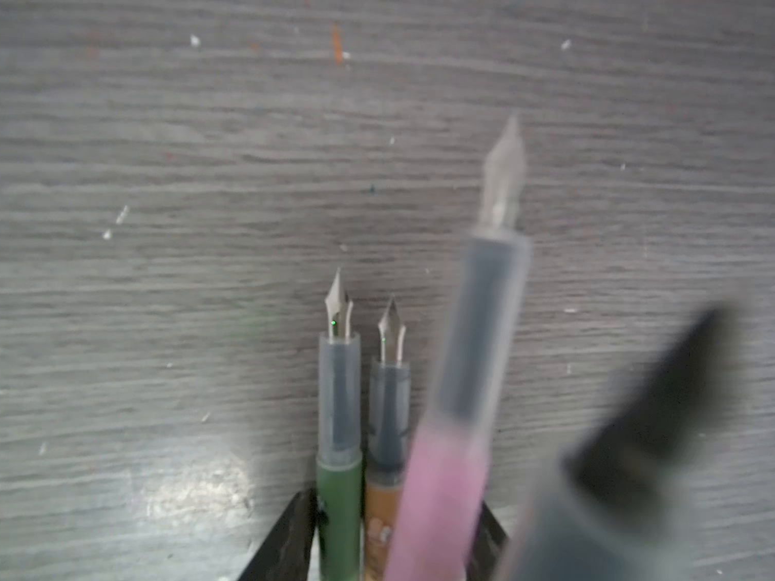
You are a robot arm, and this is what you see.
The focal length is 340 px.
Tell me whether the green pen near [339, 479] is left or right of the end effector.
left
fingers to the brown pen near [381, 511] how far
0.5 centimeters
